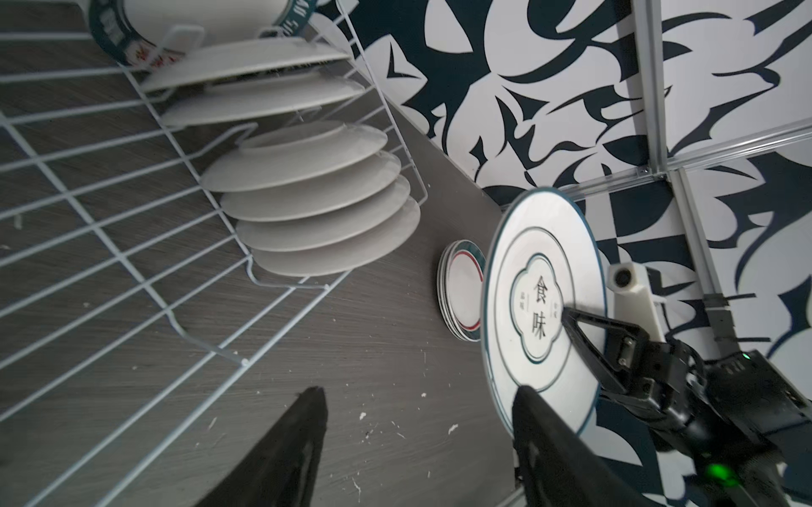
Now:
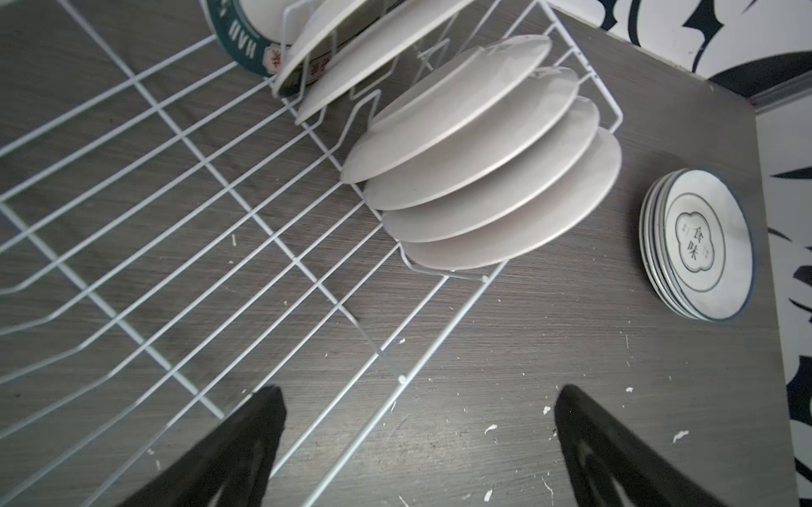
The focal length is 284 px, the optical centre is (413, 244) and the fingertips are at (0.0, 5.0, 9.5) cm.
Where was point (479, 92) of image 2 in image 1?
[340, 153]
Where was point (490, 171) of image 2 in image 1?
[339, 207]
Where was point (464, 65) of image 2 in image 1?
[332, 132]
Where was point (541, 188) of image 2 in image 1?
[371, 226]
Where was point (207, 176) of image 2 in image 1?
[6, 141]
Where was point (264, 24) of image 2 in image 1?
[141, 25]
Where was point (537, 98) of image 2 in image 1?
[377, 169]
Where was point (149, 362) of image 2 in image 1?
out of view
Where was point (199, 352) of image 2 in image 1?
out of view
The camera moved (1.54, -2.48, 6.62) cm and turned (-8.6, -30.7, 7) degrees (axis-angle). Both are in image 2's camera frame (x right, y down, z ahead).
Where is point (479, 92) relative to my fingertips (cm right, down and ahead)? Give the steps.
Match in image 1: (340, 153)
Lens distortion: small, but non-square pixels can throw off triangulation
Depth: about 15.9 cm
Right of the camera: about 3.7 cm
Down from the camera: about -8.0 cm
Offset = (right, down, depth) - fingertips = (3.7, -8.0, 15.9) - (0.0, 5.0, 9.5) = (3.7, -13.0, 6.4) cm
Would the fingertips close on that exact spot? no
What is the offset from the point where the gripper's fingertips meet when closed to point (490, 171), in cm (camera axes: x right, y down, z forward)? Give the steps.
Match in image 1: (339, 207)
Lens distortion: small
Corrected for the turn = (339, 207) rotated by (8.6, 30.7, -7) degrees = (488, 161)
Disparity in y = 161 - 171 = -10 px
Pixels from centre = 161 - 244 = -83 px
Depth = (focal length * move down - pixels from centre * move ahead) / disparity = (284 * (-2.48) - (-83) * 6.62) / (-10) = (-704.32 - (-549.46)) / (-10) = -154.86 / (-10) = 15.5 cm
Right of the camera: about 4.2 cm
Down from the camera: about -3.7 cm
Offset = (right, down, depth) - fingertips = (4.2, -3.7, 15.5) - (0.0, 5.0, 9.5) = (4.2, -8.7, 6.0) cm
Would the fingertips close on that exact spot? no
